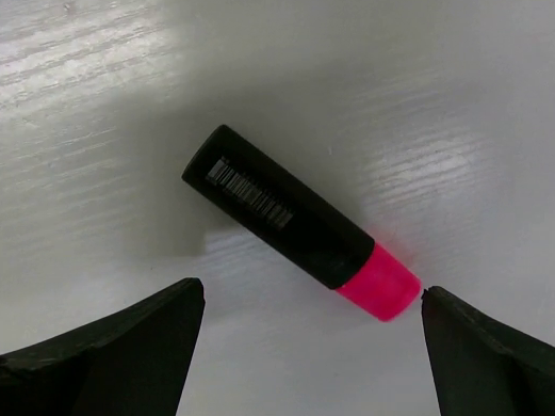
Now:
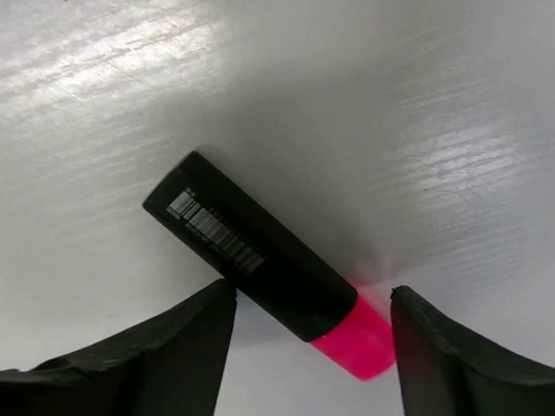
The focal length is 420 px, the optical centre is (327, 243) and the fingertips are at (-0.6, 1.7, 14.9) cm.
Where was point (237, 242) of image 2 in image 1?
[268, 201]
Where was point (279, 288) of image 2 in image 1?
[306, 240]
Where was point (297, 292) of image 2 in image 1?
[322, 243]
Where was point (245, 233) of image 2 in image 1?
[275, 193]
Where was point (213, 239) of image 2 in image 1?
[247, 200]
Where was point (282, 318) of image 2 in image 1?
[308, 268]
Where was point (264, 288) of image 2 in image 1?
[292, 242]
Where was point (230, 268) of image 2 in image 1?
[261, 226]
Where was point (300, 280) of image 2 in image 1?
[325, 232]
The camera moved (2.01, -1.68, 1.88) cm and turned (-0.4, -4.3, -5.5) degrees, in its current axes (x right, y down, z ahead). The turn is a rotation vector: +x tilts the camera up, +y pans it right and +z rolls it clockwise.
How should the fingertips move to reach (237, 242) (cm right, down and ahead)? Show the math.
In image 1: (268, 201)
Lens distortion: small
Without the rotation = (268, 201) rotated by (0.4, 4.3, 5.5) degrees = (304, 194)
Parallax in x = 304 - 237 = 67 px
Pixels from centre = 304 - 327 = -23 px
Depth = (focal length * move right - pixels from centre * move ahead) / parallax = (420 * 2.01 - (-23) * 1.88) / 67 = (844.2 - (-43.24)) / 67 = 887.44 / 67 = 13.2 cm
Right of the camera = (x - centre x) * depth / focal length = (237 - 327) * 13.2 / 420 = -2.8 cm
Down from the camera = (y - centre y) * depth / focal length = (242 - 243) * 13.2 / 420 = 0.0 cm
From the fingertips = (right, down, depth) - fingertips = (-2.8, 0.0, 13.2) - (-0.6, 1.7, 14.9) = (-2.2, -1.7, -1.7) cm
Between the fingers? no
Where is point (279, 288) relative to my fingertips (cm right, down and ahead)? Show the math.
In image 1: (306, 240)
Lens distortion: small
Without the rotation = (306, 240) rotated by (0.4, 4.3, 5.5) degrees = (338, 237)
Parallax in x = 338 - 279 = 59 px
Pixels from centre = 338 - 327 = 11 px
Depth = (focal length * move right - pixels from centre * move ahead) / parallax = (420 * 2.01 - 11 * 1.88) / 59 = (844.2 - 20.68) / 59 = 823.52 / 59 = 14.0 cm
Right of the camera = (x - centre x) * depth / focal length = (279 - 327) * 14.0 / 420 = -1.6 cm
Down from the camera = (y - centre y) * depth / focal length = (288 - 243) * 14.0 / 420 = 1.5 cm
From the fingertips = (right, down, depth) - fingertips = (-1.6, 1.5, 14.0) - (-0.6, 1.7, 14.9) = (-1.0, -0.2, -0.9) cm
Between the fingers? yes
